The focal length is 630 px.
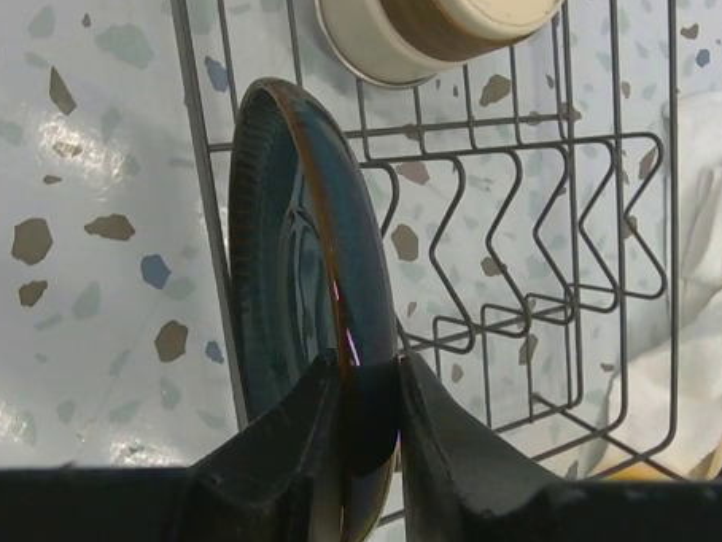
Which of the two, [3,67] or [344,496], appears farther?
[3,67]

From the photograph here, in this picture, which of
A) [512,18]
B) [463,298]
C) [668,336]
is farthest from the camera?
[668,336]

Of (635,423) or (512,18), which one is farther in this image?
(635,423)

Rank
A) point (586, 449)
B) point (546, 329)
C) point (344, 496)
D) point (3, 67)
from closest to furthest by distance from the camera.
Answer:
point (344, 496) < point (3, 67) < point (546, 329) < point (586, 449)

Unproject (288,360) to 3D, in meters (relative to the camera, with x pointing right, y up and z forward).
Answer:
(-0.024, -0.030, 0.211)

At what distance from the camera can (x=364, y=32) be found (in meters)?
0.25

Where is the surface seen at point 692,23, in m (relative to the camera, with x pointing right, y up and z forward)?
(0.228, 0.170, 0.424)

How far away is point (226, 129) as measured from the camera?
0.937ft

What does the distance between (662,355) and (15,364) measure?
0.38 metres

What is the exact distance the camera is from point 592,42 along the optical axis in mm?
382

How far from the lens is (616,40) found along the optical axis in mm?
390

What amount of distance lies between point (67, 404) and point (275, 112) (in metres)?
0.17

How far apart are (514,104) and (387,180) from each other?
0.308 feet

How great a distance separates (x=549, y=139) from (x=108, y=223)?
0.826ft

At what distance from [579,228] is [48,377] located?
307 mm

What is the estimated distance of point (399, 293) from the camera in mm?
338

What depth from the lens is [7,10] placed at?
24.2cm

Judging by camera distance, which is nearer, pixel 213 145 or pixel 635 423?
pixel 213 145

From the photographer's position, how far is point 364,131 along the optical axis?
0.32 m

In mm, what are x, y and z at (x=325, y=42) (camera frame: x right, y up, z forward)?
(-17, 110, 302)

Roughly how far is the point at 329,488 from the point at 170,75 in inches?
9.02

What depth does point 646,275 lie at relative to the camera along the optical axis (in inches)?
16.88

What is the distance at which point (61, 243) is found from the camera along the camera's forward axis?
0.26 metres
